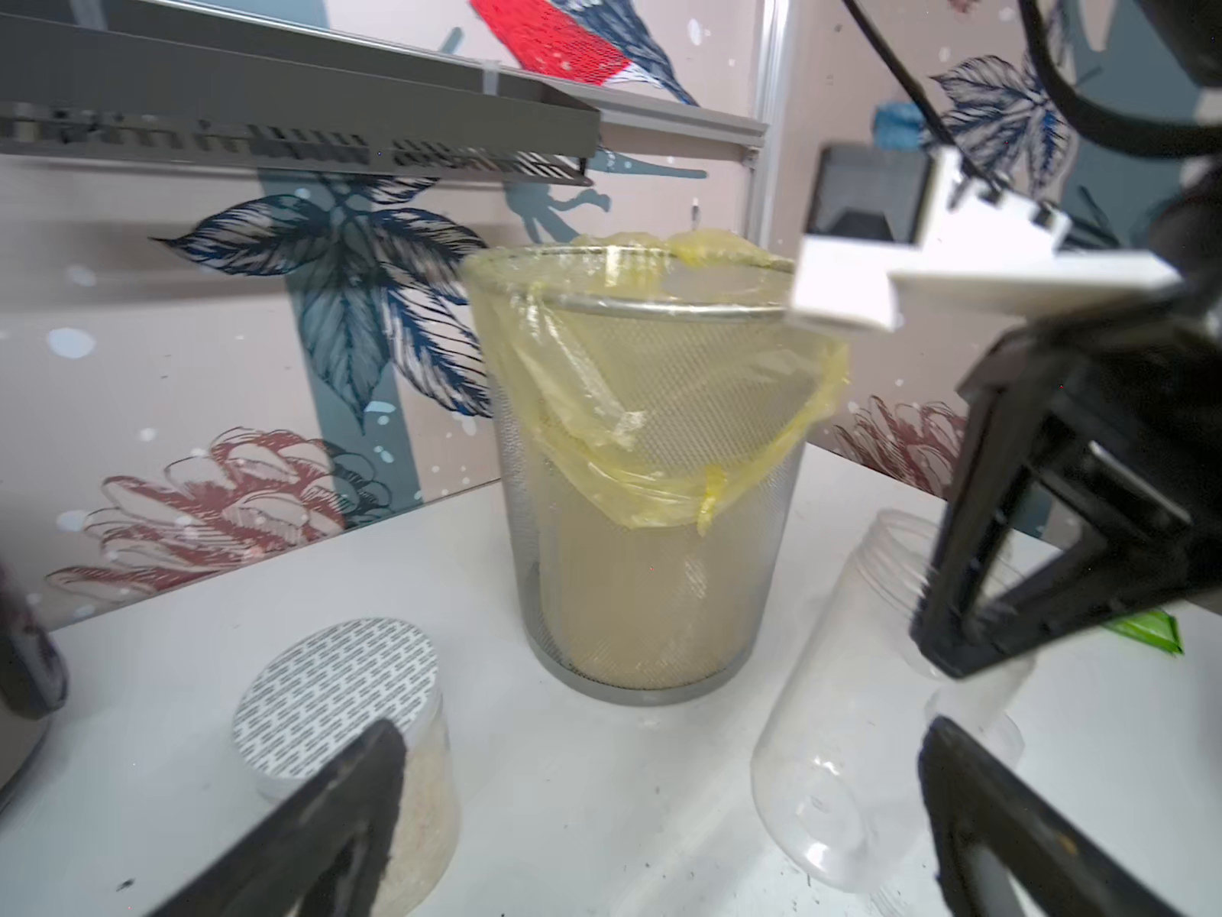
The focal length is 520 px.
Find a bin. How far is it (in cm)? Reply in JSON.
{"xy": [719, 604], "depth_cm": 35.8}
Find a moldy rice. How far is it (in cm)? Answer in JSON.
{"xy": [421, 811], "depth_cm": 25.6}
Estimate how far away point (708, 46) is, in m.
0.712
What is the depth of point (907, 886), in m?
0.291
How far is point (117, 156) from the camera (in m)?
0.393
